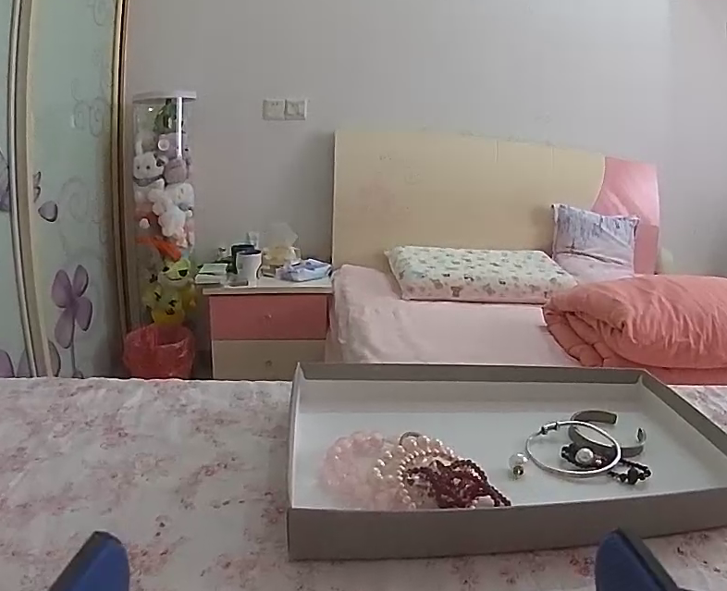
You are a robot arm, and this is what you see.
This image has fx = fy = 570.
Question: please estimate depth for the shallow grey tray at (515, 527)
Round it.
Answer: roughly 11 in

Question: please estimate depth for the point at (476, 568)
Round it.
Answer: roughly 11 in

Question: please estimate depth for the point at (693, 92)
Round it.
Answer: roughly 94 in

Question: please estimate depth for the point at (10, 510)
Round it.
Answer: roughly 12 in

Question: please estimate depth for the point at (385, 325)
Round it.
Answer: roughly 67 in

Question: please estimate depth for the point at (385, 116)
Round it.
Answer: roughly 90 in

